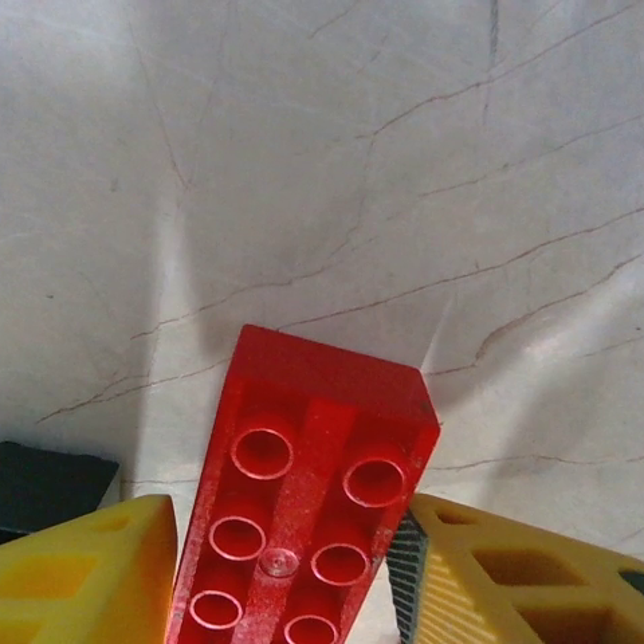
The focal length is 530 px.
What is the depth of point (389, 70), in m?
0.074
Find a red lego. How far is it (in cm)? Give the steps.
Location: (326, 430)
Opposite edges: (200, 482), (394, 531)
Size in pixels = sqrt((394 - 200)^2 + (531 - 482)^2) = 200 px
True size ≈ 3.0 cm
Depth = focal length * true size / size in pixels = 530 * 3.0 / 200 = 8.0 cm
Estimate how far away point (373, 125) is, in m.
0.077
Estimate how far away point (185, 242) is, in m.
0.086
